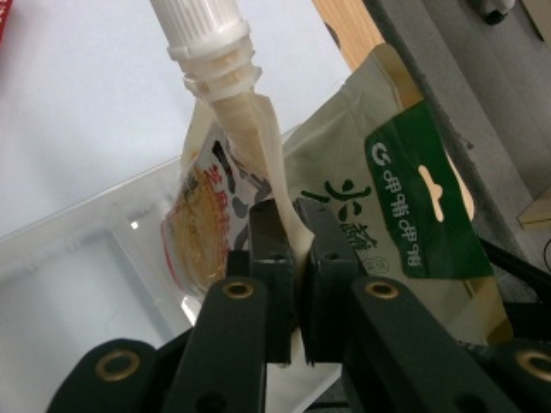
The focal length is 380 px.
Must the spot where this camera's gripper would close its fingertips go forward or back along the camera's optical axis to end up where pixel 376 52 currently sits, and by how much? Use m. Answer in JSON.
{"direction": "forward", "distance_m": 0.045}

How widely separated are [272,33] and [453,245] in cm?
25.8

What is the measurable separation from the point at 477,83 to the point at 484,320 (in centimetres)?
155.8

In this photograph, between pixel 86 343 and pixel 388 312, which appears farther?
pixel 86 343

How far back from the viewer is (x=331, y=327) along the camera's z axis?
3.11 inches

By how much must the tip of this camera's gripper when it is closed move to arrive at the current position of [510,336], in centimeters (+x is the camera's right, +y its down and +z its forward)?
(8.5, 4.2, 3.0)

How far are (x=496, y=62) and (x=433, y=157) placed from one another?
1.693 m

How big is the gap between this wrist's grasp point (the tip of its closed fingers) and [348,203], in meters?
0.099

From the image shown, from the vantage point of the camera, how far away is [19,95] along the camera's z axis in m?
0.235

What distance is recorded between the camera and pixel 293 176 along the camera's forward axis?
0.220 m

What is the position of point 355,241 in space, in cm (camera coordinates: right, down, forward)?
(4.3, 1.9, 20.6)

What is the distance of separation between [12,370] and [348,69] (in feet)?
1.160

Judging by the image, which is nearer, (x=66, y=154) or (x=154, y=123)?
(x=66, y=154)

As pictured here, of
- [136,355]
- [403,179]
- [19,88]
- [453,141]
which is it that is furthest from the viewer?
[453,141]

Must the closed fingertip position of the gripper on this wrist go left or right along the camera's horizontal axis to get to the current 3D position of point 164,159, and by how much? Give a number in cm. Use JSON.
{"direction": "left", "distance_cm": 8.3}

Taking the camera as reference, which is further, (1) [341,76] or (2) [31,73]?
(1) [341,76]

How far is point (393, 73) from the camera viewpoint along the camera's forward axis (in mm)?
157

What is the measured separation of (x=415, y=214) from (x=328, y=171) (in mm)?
56

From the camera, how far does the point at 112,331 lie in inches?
9.08

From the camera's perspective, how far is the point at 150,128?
26.9 cm

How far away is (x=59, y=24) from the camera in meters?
0.256

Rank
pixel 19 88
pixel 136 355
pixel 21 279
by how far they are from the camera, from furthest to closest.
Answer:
1. pixel 19 88
2. pixel 21 279
3. pixel 136 355

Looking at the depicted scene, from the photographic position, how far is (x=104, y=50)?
10.47 inches

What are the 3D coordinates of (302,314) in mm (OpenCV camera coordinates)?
(6, 25, 86)

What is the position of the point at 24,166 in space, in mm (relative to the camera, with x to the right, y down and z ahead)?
(-160, -26, 228)

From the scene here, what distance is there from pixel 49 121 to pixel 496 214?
4.726 feet

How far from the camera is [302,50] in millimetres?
344
